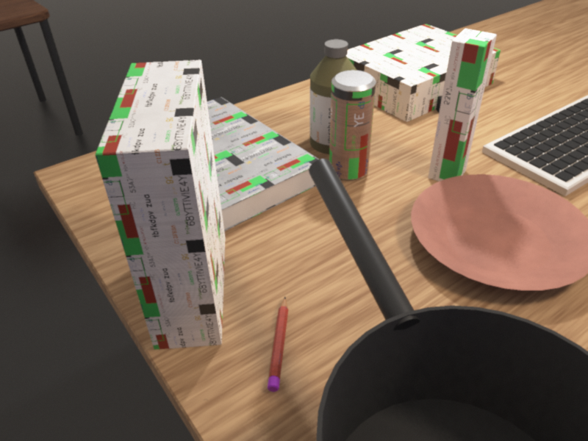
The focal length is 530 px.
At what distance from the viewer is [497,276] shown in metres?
0.546

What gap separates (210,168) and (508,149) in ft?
1.428

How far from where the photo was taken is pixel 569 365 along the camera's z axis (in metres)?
0.358

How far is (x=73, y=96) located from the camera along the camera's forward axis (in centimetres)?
226.1

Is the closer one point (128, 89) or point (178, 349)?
point (128, 89)

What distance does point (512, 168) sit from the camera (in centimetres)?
71.1

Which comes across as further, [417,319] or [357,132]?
[357,132]

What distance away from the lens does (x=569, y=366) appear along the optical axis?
358 mm

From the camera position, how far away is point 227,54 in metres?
2.593

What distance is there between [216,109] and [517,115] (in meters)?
0.469

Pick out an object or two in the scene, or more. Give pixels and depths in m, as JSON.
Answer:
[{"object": "can", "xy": [351, 123], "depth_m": 0.640}, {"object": "box", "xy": [167, 201], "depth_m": 0.385}, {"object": "pencil", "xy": [278, 348], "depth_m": 0.480}]

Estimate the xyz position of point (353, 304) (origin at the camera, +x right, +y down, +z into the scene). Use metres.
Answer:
(0.061, 0.085, 0.531)

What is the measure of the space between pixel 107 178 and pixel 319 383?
249 mm

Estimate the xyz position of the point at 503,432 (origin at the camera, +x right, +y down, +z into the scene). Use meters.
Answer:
(0.167, 0.169, 0.420)

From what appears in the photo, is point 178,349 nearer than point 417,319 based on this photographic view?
No

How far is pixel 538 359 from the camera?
0.376 m

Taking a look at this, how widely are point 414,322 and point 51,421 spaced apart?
0.992 m

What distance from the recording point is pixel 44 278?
1416 millimetres
